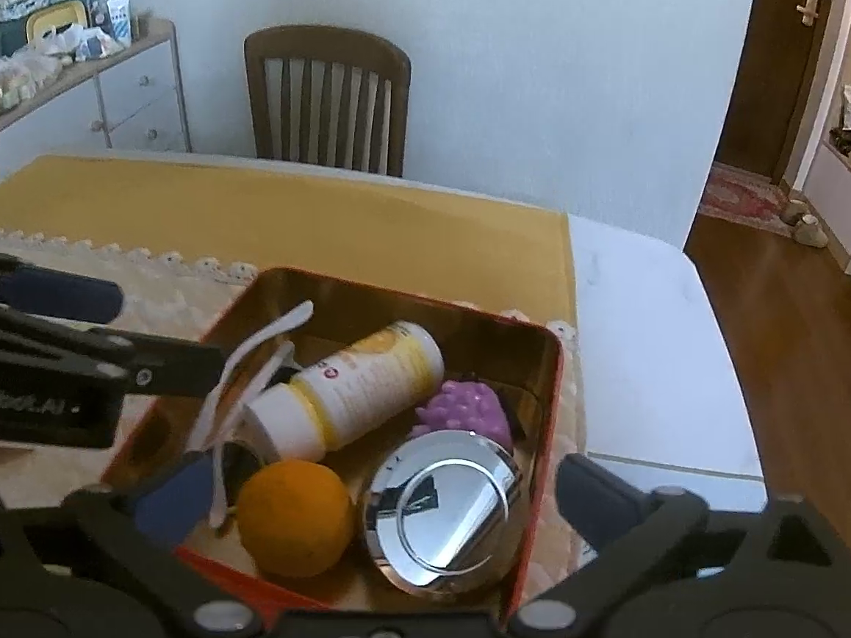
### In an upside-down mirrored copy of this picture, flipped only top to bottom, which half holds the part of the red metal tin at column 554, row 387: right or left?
right

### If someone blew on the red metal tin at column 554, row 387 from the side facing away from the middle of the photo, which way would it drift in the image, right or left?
left

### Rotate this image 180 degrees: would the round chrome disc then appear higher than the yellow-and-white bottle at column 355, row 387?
yes

